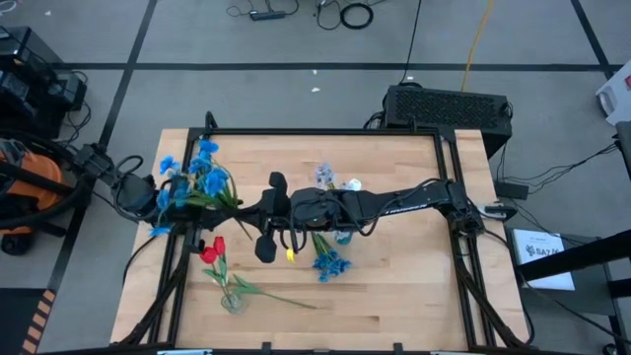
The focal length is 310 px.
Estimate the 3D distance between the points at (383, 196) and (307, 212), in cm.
17.6
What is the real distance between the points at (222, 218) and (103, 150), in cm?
40.9
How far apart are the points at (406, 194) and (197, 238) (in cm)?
42.2
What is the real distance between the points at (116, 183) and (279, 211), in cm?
30.6
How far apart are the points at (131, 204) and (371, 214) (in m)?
0.444
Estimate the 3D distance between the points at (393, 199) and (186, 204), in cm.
40.9
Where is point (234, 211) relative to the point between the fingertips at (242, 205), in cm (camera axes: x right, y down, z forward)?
-1.3, 1.1, -1.2
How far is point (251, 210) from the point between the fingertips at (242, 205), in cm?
2.6
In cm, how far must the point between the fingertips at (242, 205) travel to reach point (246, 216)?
2.6
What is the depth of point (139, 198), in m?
0.570
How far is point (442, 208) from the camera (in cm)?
66.1
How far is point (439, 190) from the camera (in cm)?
63.6
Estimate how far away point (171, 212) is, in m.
0.614
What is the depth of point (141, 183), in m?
0.570
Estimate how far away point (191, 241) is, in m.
0.580
